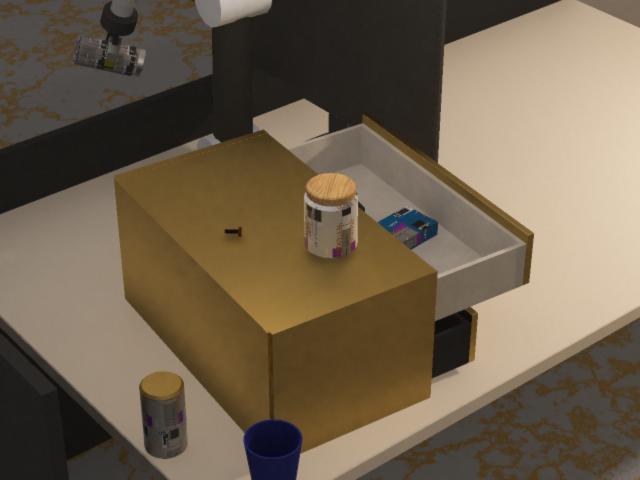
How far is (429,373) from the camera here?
2243 millimetres

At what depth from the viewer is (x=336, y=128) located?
2.815 meters

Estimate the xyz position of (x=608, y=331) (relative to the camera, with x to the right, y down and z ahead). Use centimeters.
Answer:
(49.3, 15.6, 244.8)

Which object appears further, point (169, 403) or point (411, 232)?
point (411, 232)

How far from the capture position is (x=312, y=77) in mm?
2799

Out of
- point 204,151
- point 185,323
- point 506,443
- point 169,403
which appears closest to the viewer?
point 169,403

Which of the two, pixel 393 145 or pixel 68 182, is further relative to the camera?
pixel 68 182

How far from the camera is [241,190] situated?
2326 millimetres

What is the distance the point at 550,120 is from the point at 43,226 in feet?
3.551

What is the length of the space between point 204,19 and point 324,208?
561mm

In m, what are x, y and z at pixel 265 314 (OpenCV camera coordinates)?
(-0.078, 0.106, 2.048)

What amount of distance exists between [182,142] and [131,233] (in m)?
0.599

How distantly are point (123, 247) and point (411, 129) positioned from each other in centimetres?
57.6

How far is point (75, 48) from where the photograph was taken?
3017 mm

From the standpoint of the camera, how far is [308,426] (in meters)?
2.145

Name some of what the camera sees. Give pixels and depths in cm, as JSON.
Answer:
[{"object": "can", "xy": [163, 414], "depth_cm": 210.2}]

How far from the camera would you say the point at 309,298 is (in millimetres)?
2080

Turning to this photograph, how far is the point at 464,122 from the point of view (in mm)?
3013
